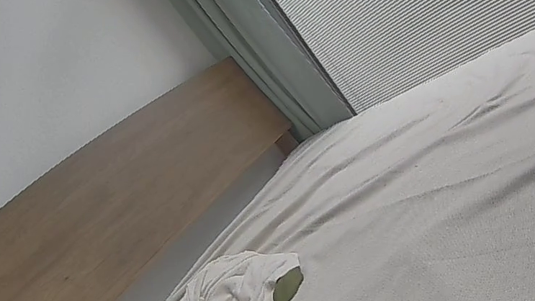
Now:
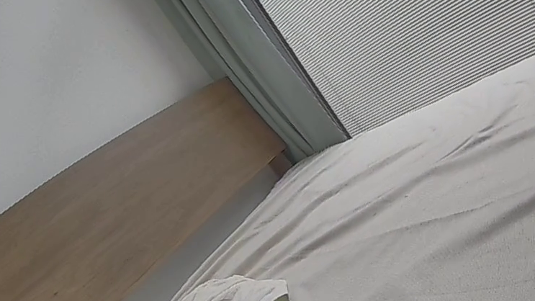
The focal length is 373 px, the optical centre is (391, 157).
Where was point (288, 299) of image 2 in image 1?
[300, 271]
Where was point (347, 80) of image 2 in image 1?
[352, 56]
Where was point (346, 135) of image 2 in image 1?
[352, 111]
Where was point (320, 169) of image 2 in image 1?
[327, 145]
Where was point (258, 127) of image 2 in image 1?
[264, 106]
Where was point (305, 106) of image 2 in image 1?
[310, 84]
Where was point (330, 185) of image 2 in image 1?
[338, 160]
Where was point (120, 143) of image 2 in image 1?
[126, 126]
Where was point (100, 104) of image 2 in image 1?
[105, 88]
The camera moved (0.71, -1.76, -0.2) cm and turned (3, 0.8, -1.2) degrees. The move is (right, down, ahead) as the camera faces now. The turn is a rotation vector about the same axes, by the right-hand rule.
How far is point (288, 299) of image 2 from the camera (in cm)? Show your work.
Match in image 1: (300, 271)
Lens distortion: too large to triangulate
Estimated depth ≈ 58.2 cm
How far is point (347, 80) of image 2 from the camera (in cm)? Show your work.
Match in image 1: (352, 56)
Lens distortion: small
Corrected for the turn = (352, 56) rotated by (-3, -0.8, 1.2) degrees = (349, 76)
Parallax in y = 76 - 80 = -4 px, too small to triangulate
Estimated depth ≈ 142.1 cm
